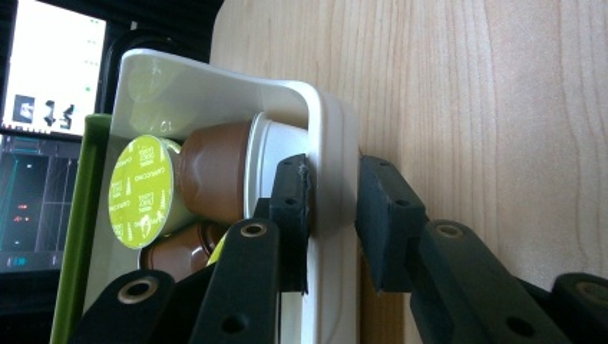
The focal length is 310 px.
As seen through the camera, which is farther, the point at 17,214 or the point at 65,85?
the point at 65,85

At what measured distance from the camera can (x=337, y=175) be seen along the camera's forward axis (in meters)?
0.091

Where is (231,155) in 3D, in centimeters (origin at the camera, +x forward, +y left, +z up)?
(10.3, 2.4, 0.6)

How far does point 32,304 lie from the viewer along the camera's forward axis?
1304mm

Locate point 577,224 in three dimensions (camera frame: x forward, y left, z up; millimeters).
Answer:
(87, -77, -15)

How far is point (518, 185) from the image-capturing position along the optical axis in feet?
0.331

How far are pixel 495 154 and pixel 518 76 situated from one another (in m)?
0.027

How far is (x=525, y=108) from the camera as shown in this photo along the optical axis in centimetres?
10.2

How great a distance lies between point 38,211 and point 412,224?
178.4 cm

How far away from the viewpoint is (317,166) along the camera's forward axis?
87 millimetres

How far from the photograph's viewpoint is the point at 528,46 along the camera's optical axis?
0.103 meters

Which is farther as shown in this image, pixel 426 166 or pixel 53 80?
pixel 53 80

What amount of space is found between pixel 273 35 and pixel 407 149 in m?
0.213

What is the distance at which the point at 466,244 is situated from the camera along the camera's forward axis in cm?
6.5

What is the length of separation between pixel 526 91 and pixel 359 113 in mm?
85

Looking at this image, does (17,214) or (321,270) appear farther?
(17,214)

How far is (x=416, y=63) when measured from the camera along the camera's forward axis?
0.143m

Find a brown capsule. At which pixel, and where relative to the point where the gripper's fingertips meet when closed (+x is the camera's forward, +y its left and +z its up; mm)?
(215,175), offset (-8, 39, 6)
